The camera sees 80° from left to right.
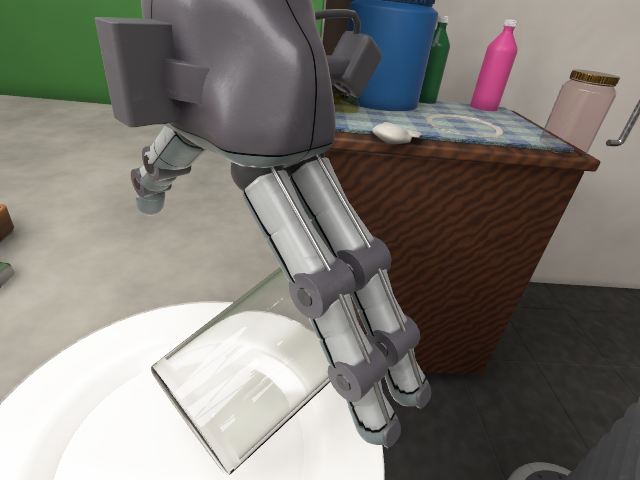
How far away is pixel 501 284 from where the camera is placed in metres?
1.131

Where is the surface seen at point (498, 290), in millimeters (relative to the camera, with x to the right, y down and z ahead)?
(536, 152, 1143)

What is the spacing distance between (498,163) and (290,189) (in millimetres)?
901

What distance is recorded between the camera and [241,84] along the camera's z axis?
0.119 metres

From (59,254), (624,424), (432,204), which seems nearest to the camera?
(59,254)

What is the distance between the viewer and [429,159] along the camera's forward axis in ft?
2.995

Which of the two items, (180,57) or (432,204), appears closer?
(180,57)

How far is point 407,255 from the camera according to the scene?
1.065 metres

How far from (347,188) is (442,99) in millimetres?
765

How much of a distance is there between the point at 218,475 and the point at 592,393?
65.20 inches

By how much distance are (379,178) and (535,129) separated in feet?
1.593

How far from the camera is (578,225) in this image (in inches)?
70.15

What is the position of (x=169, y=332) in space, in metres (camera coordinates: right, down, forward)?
(-0.114, 0.070, 0.287)

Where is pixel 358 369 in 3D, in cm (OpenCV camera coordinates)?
(1.3, 4.5, 13.3)

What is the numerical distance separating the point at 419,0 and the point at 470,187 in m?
0.482

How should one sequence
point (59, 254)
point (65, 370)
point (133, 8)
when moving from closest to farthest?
1. point (65, 370)
2. point (59, 254)
3. point (133, 8)

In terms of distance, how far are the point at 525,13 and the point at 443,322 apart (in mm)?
1091

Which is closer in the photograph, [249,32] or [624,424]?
[249,32]

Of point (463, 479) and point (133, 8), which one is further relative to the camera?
point (463, 479)

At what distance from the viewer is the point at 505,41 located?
1094mm

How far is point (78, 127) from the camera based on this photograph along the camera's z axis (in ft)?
2.222

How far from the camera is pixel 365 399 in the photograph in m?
0.136

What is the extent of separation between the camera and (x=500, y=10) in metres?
1.300
